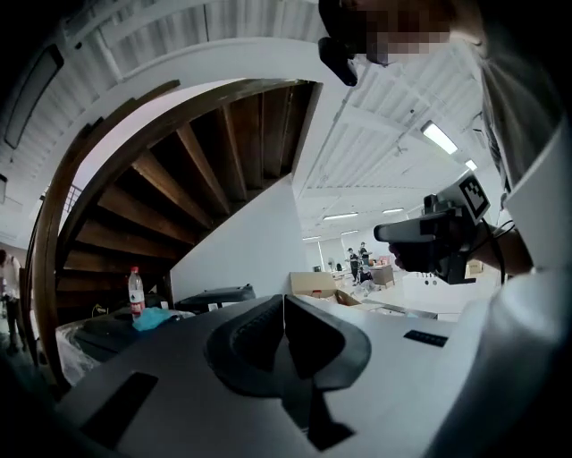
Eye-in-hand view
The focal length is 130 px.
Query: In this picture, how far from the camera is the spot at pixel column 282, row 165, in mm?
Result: 1811 millimetres
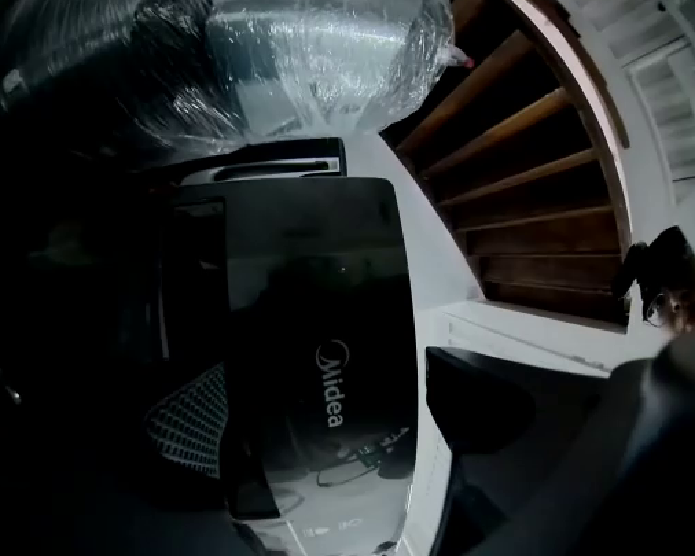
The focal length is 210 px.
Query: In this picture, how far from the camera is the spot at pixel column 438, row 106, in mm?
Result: 904 millimetres
